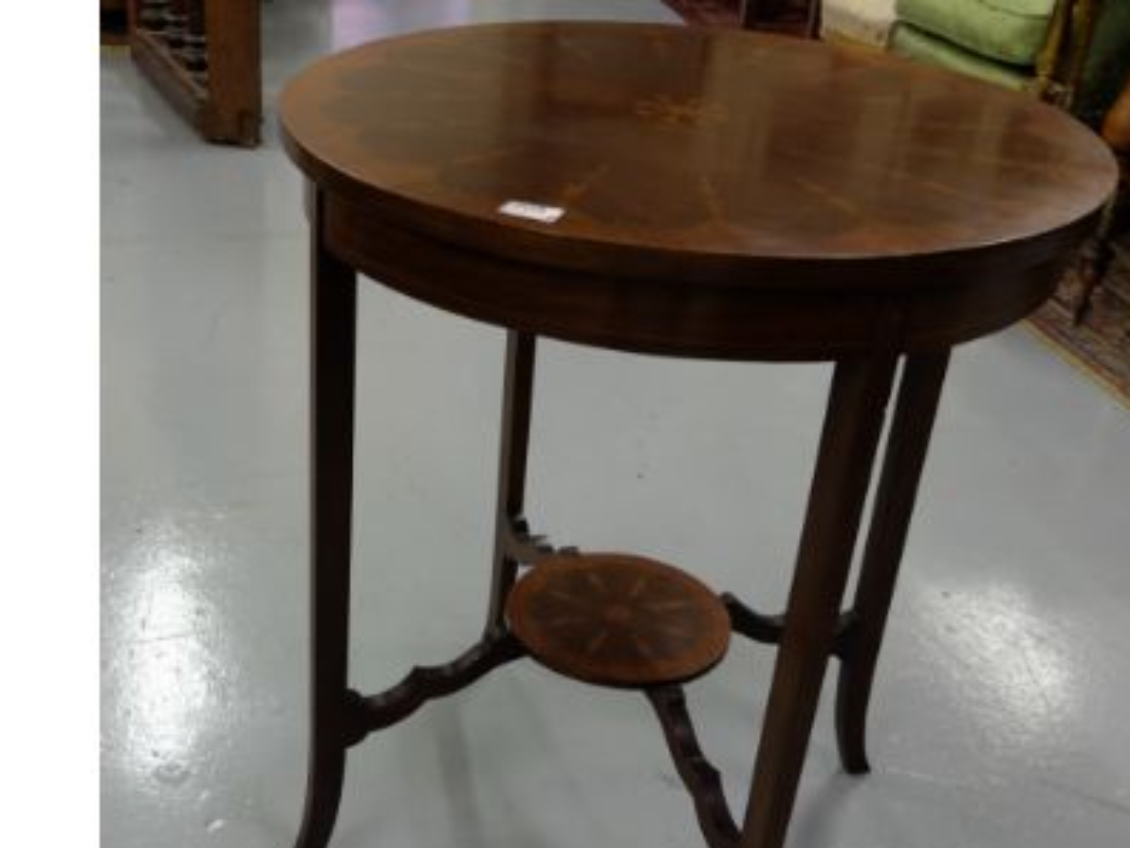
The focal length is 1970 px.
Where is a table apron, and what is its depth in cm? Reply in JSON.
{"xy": [681, 303], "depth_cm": 137.7}
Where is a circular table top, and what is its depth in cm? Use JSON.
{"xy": [693, 149], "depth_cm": 155.2}
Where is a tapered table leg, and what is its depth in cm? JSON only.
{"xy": [798, 678], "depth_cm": 159.1}
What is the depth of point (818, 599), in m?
1.55
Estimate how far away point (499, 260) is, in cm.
138.6
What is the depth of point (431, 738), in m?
2.11
